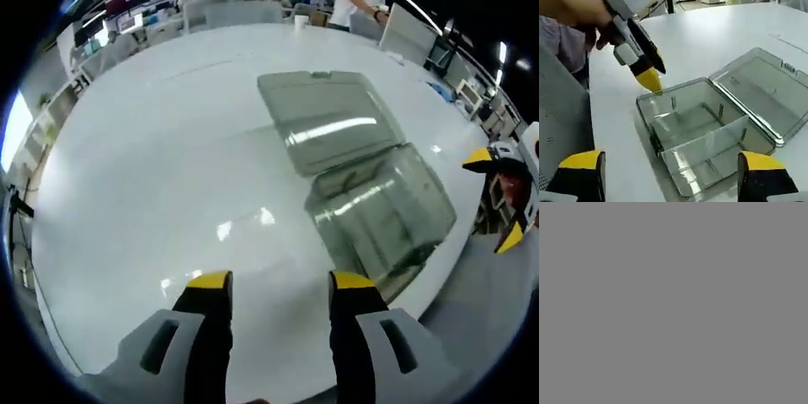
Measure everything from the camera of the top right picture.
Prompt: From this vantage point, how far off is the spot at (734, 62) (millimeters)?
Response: The spot at (734, 62) lies at roughly 300 mm from the camera.

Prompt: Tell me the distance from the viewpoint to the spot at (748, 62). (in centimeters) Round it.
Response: From where the picture was taken, the spot at (748, 62) is about 30 cm away.

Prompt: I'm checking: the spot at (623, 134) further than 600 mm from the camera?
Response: no

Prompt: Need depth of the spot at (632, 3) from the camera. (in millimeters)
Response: The spot at (632, 3) lies at roughly 210 mm from the camera.

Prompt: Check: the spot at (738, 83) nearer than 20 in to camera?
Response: yes

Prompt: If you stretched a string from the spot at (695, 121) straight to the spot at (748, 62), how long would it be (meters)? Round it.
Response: The actual distance between the spot at (695, 121) and the spot at (748, 62) is close to 0.14 m.

